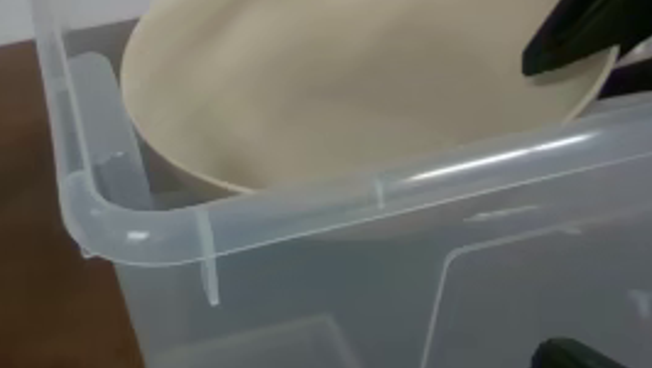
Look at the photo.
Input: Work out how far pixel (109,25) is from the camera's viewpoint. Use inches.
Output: 16.1 inches
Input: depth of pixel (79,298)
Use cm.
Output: 36.3 centimeters
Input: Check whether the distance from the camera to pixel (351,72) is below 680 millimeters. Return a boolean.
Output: True
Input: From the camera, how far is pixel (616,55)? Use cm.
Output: 31.5 centimeters
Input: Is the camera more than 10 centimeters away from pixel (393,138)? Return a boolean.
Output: True
